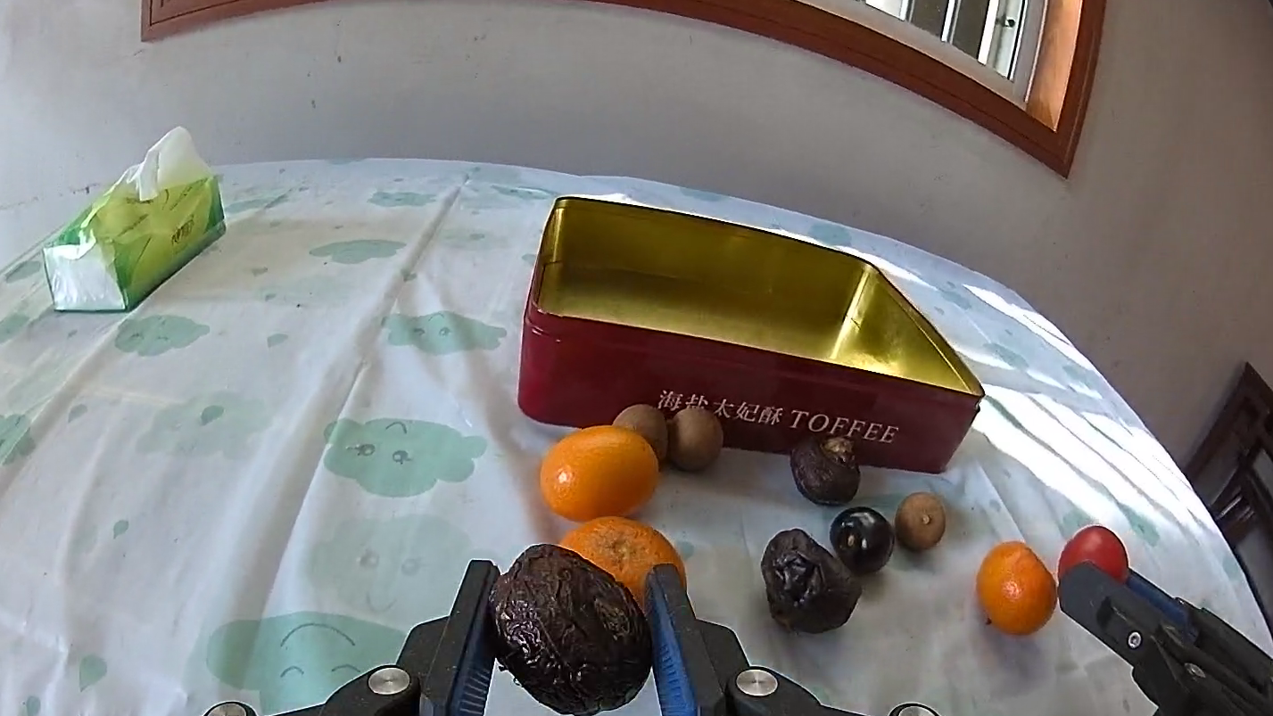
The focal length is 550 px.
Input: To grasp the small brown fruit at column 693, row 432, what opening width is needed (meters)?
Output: 0.02 m
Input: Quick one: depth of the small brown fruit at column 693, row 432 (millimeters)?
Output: 215 mm
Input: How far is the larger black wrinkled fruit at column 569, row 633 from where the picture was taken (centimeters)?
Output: 9 cm
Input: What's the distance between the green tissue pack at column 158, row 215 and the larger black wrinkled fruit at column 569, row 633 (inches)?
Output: 16 in
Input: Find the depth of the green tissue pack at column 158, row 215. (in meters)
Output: 0.28 m
